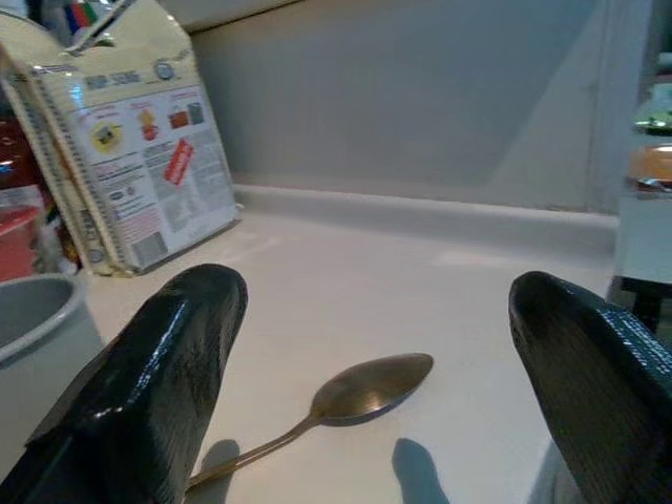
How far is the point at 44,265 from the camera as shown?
317 mm

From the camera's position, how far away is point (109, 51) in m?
0.36

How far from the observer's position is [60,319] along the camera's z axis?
6.07 inches

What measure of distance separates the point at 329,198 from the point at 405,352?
207mm

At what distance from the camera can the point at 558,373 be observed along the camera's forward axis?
0.268 ft

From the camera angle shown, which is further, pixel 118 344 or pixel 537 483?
pixel 537 483

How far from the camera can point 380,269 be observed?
0.33m

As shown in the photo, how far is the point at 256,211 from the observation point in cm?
48.1

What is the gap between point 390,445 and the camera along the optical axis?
18.4 centimetres

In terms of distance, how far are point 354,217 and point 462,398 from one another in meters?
0.22

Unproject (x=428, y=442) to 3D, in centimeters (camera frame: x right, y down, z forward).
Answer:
(3.8, 8.3, 18.4)

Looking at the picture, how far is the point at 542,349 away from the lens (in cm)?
8.7

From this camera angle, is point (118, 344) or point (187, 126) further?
point (187, 126)

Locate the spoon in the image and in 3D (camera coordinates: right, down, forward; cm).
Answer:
(361, 391), at (1.0, 6.9, 21.1)

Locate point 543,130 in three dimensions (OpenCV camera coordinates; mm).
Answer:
(132, -78, 278)

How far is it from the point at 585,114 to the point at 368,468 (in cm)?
23.7

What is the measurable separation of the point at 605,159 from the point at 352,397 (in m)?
0.21
